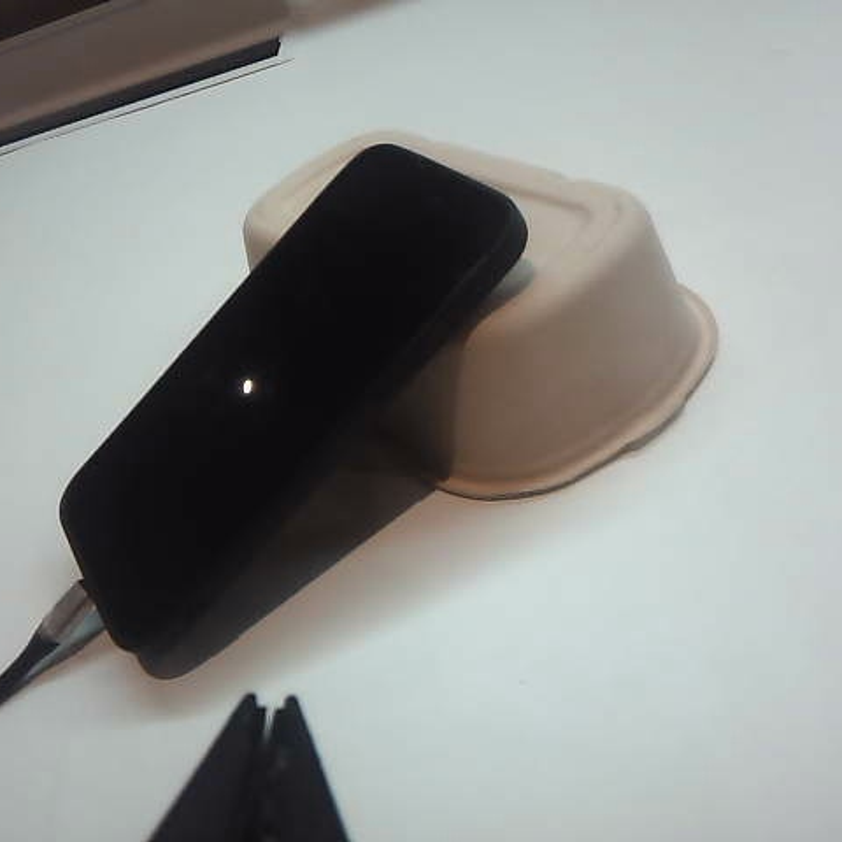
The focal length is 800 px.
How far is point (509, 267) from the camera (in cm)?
21.7
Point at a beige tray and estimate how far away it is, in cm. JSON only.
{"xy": [588, 349], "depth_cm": 22.6}
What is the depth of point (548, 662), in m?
0.199
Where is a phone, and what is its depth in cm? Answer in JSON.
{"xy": [400, 246], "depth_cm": 23.2}
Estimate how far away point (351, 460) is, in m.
0.272
